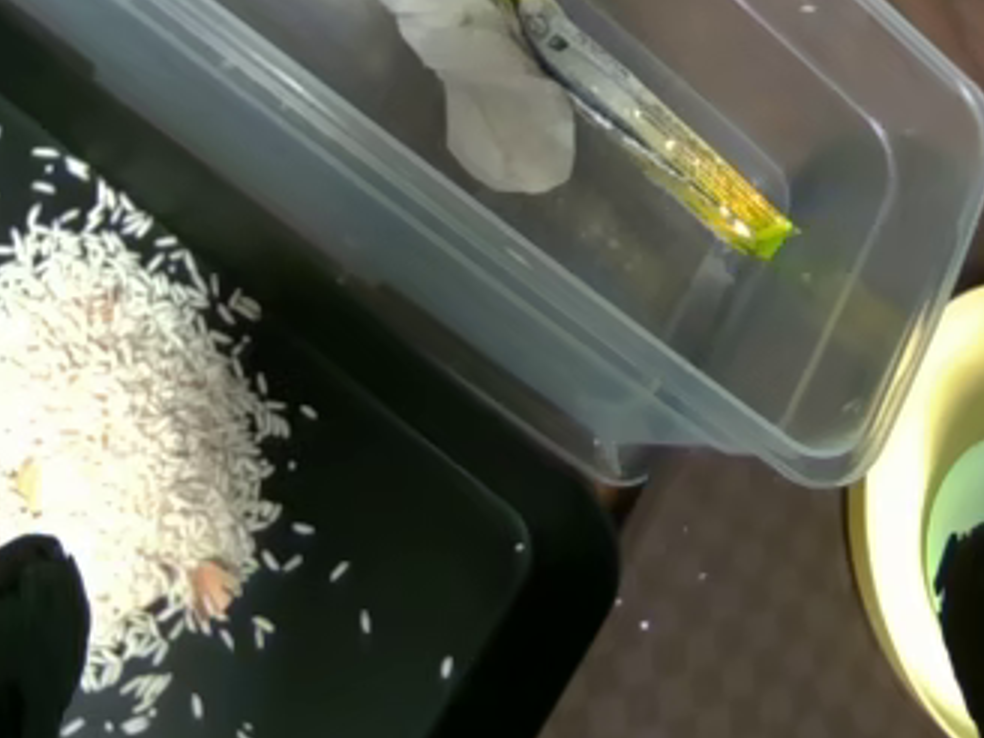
The snack wrapper sits 230 millimetres from the gripper's fingertips.
